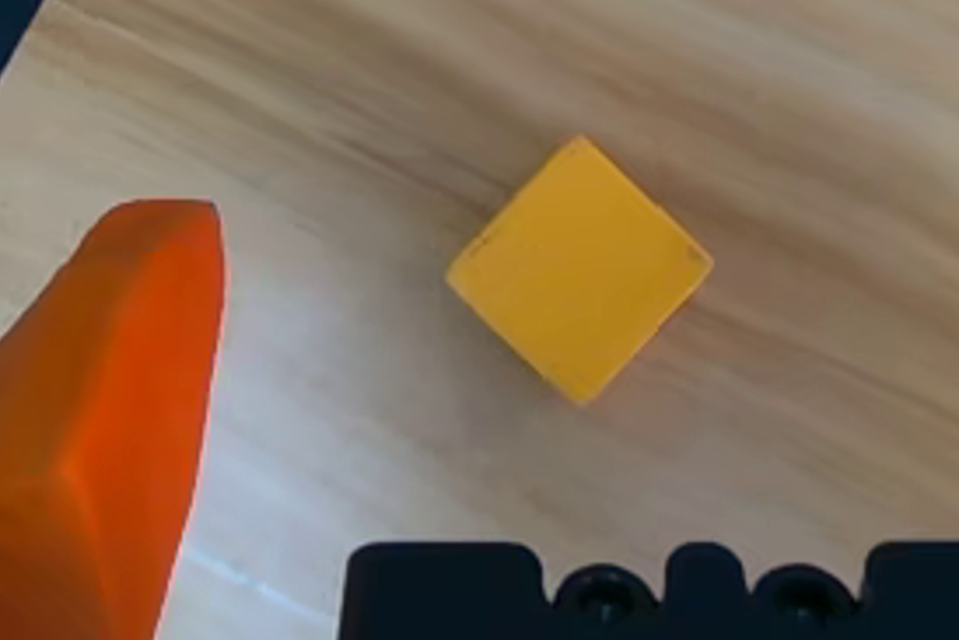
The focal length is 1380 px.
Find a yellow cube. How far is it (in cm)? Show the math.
Position in the image: (582, 271)
Opposite edges: (509, 344), (646, 200)
Size in pixels = √((646 − 509)² + (344 − 200)²) = 199 px
True size ≈ 4.0 cm
Distance = focal length × true size / size in pixels = 1380 × 4.0 / 199 = 27.7 cm
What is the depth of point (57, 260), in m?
0.30
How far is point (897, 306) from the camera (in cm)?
31.7
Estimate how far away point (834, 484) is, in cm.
31.3
